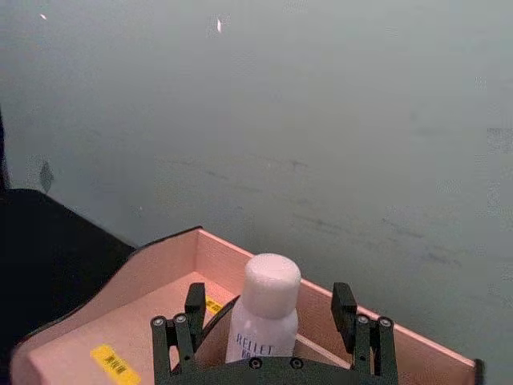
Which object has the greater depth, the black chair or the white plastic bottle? the black chair
